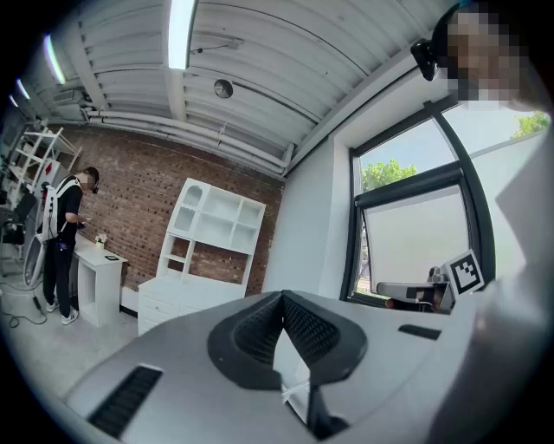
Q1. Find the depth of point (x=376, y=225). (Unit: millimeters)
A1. 1002 millimetres

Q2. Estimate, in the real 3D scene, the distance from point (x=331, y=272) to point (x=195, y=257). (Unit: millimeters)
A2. 1548 millimetres

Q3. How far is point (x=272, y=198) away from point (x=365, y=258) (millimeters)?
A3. 1509 millimetres

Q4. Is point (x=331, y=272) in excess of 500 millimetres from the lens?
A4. yep

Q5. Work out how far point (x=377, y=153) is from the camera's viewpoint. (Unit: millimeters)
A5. 1049 millimetres

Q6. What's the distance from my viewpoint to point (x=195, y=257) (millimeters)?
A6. 1458 millimetres

